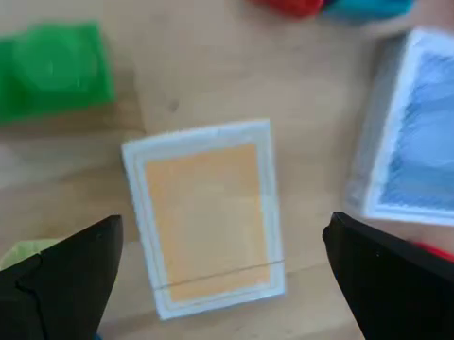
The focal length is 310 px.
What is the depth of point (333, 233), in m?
0.100
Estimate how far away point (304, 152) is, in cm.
16.0
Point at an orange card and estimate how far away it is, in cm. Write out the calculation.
Pixel: (208, 212)
Edge pixels: (139, 232), (278, 202)
Size in pixels = sqrt((278 - 139)^2 + (232 - 202)^2) = 142 px
Actual size ≈ 6.6 cm
Distance from the camera = focal length * actual size / size in pixels = 310 * 6.6 / 142 = 14.4 cm
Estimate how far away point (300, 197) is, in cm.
16.6
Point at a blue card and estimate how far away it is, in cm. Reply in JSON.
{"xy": [430, 142], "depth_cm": 14.8}
